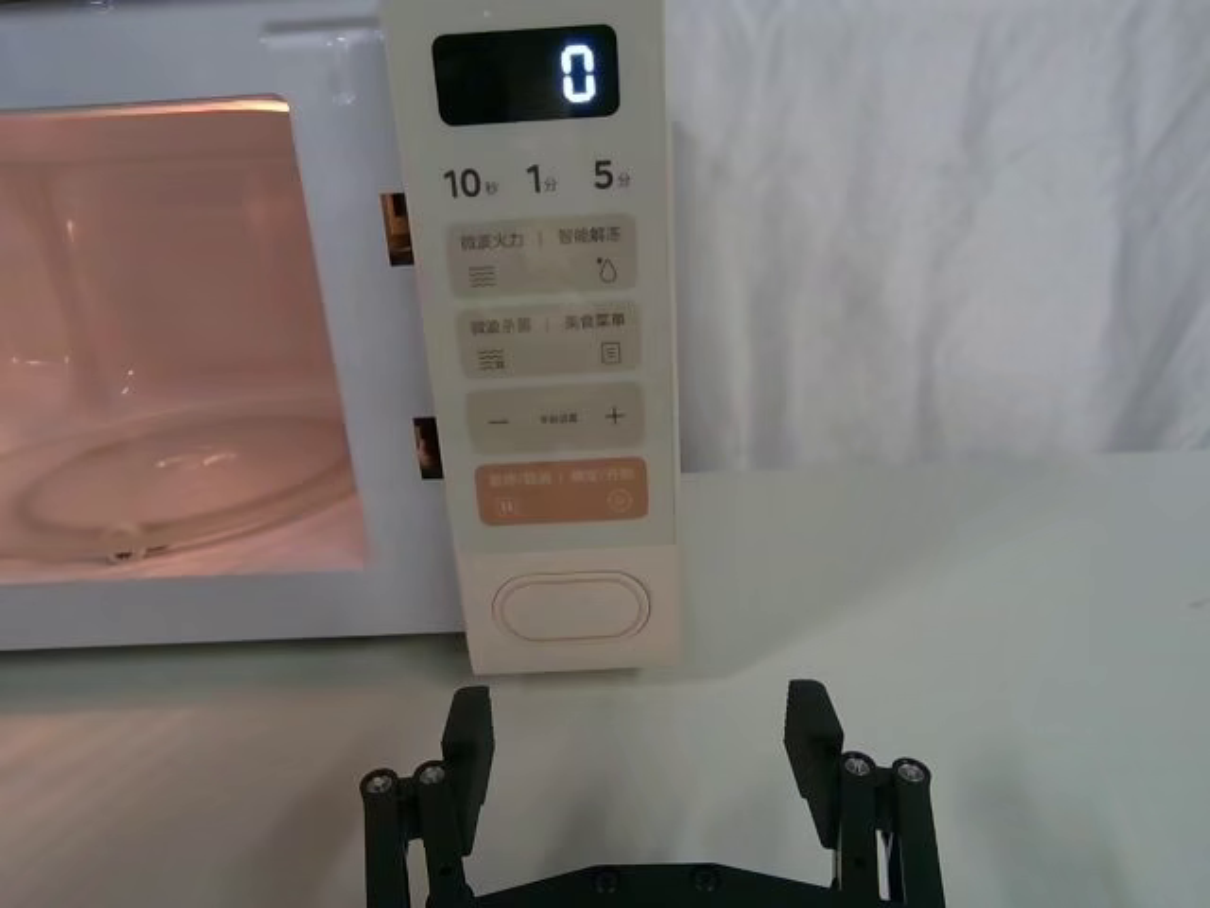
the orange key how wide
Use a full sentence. The orange key is approximately 0.9 inches in width.
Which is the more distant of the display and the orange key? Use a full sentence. Comparing how far the display and the orange key are from the camera, the farther is the orange key.
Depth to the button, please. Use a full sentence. In camera coordinates, the button has a depth of 10.7 inches.
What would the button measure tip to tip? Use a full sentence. Along its longest axis, the button measures 2.2 inches.
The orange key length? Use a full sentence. Physically, the orange key is about 2.3 inches in length.
